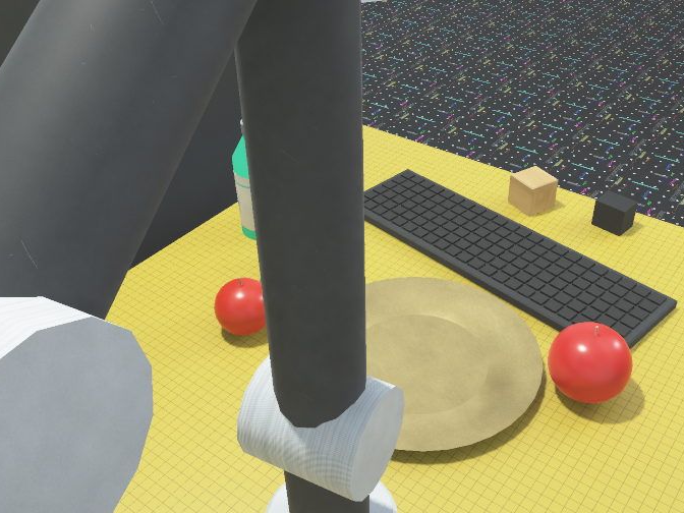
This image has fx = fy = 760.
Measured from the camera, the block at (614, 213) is 38.7 inches away.
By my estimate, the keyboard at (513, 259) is 36.8 inches from the camera.
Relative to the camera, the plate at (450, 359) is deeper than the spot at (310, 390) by 12.6 inches.
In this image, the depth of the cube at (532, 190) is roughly 39.9 inches.
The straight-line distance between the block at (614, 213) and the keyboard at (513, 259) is 6.4 inches.
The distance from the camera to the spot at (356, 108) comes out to 15.8 inches.
